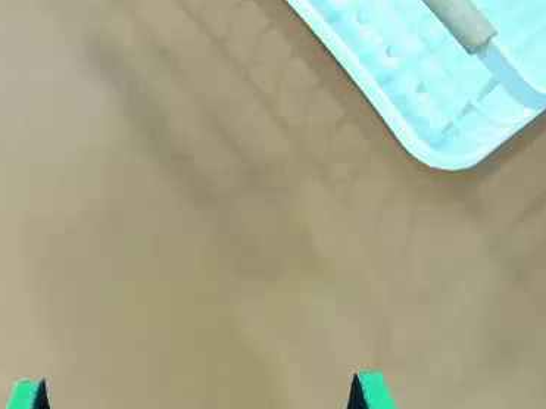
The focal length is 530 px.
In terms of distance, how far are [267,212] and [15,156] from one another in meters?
0.16

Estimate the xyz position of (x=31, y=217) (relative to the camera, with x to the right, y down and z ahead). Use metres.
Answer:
(-0.142, 0.006, 0.293)

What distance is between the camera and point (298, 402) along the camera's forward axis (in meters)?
0.28

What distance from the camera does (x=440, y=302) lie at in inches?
11.36

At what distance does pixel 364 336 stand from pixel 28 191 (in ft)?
0.70

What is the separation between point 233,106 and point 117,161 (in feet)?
0.24

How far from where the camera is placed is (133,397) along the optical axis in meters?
0.28

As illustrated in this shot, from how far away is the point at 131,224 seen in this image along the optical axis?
293 mm

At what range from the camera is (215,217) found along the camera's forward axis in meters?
0.29

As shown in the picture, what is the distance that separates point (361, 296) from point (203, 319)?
0.09 m

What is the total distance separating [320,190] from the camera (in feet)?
0.98

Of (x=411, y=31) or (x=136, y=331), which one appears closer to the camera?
(x=136, y=331)

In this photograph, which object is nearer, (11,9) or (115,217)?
(115,217)

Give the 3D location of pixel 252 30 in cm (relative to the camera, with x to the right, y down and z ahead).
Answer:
(-1.0, -10.7, 31.5)

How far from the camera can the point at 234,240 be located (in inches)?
11.52

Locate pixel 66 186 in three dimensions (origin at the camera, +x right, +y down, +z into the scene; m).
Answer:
(-0.120, -0.012, 0.297)

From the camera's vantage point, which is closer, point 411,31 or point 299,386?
point 299,386

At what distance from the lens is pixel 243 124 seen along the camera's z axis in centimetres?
30.4

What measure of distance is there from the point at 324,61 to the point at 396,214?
9.9cm

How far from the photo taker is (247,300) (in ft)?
0.94

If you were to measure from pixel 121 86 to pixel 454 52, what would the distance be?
0.20 m
